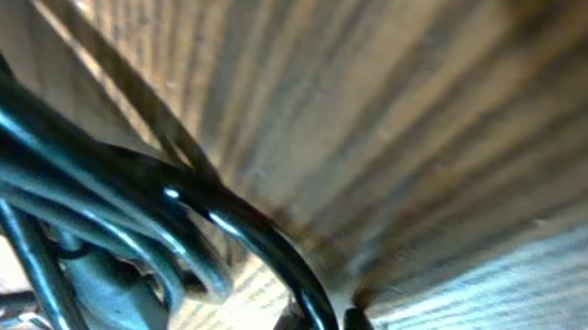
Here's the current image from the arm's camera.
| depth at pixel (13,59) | 78 mm |
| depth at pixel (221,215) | 79 mm |
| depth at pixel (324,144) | 59 mm |
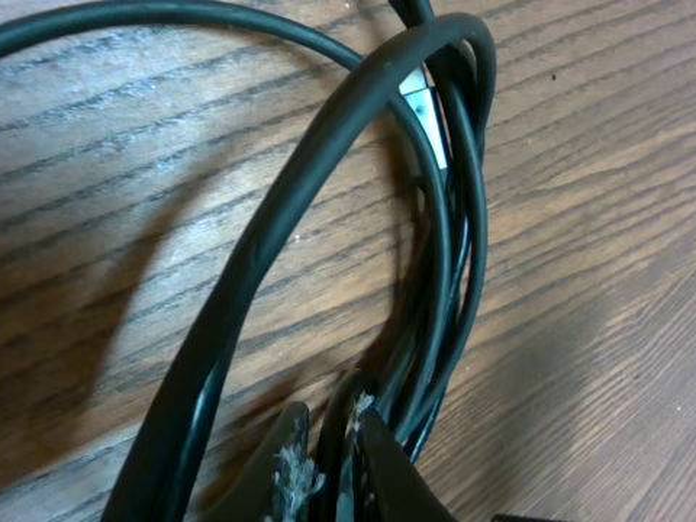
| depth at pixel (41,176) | 86 mm |
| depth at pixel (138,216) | 96 mm |
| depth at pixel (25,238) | 85 mm |
